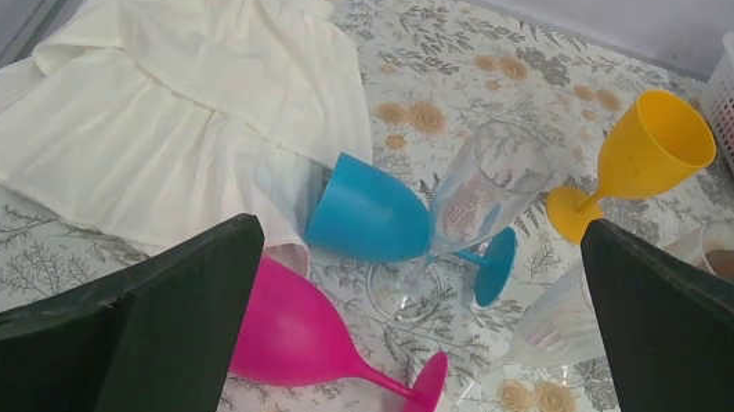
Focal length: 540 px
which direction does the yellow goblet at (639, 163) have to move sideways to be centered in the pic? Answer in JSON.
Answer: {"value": "left"}
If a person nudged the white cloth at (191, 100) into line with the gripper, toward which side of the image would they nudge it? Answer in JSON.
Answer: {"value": "right"}
